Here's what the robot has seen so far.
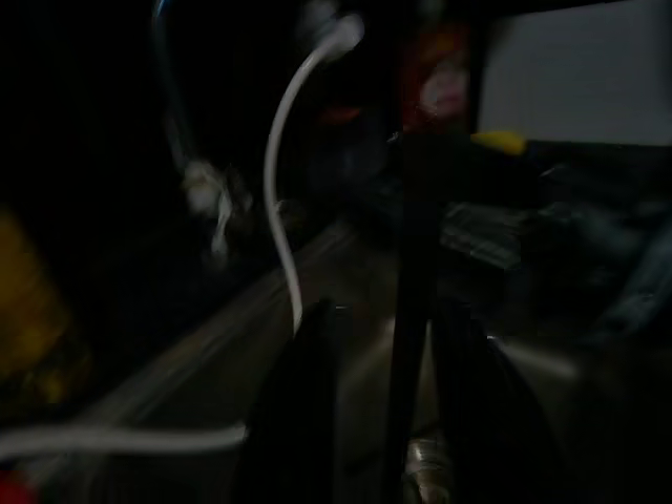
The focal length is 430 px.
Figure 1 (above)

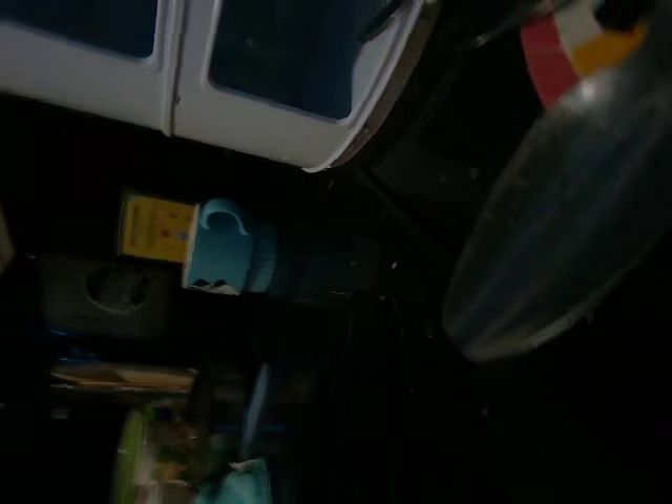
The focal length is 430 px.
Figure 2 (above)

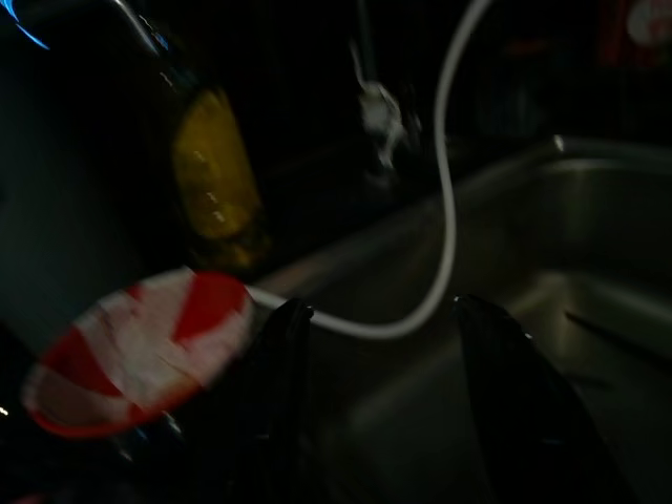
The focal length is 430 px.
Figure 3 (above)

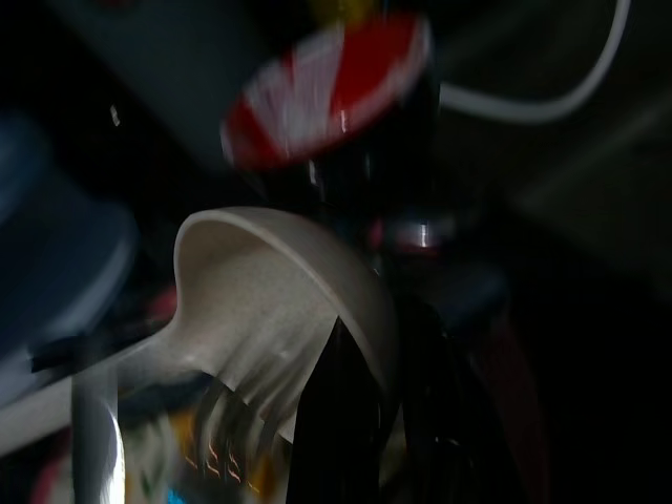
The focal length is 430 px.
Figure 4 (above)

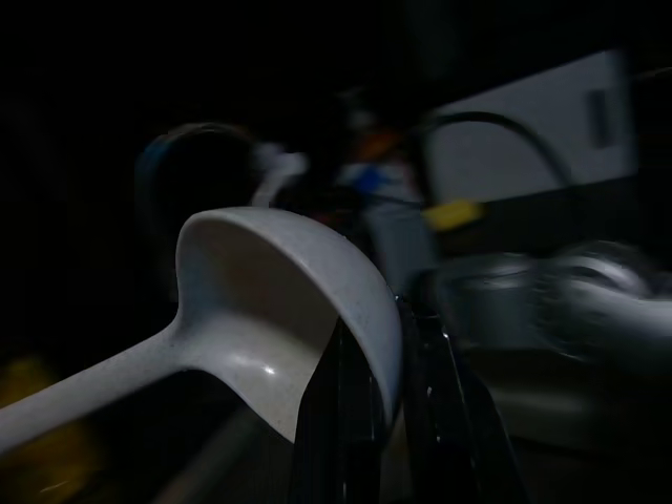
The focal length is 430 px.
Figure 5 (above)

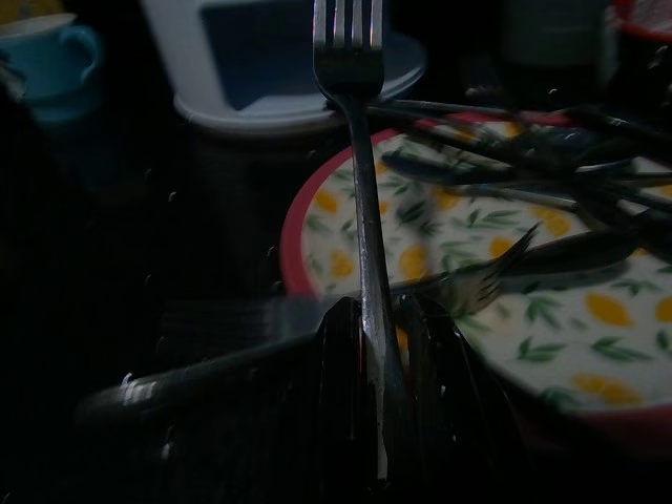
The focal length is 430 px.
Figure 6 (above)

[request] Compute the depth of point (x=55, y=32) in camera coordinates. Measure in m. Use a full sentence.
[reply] In this image, the depth of point (x=55, y=32) is roughly 0.378 m.
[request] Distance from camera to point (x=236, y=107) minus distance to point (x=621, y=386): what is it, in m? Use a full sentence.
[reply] The extra depth of point (x=236, y=107) over point (x=621, y=386) is 0.202 m.
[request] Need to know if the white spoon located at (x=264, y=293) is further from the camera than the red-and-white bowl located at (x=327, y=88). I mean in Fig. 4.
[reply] No
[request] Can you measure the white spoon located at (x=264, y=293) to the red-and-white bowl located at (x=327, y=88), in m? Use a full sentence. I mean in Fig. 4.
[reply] The estimated distance from the red-and-white bowl located at (x=327, y=88) to the white spoon located at (x=264, y=293) is 0.205 m.
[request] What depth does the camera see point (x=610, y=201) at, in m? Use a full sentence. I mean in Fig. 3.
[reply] The camera's distance to point (x=610, y=201) comes out to 0.543 m.
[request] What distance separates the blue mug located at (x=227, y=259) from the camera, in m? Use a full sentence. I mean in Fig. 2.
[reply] Along the camera's viewing axis, the blue mug located at (x=227, y=259) is 0.412 m out.
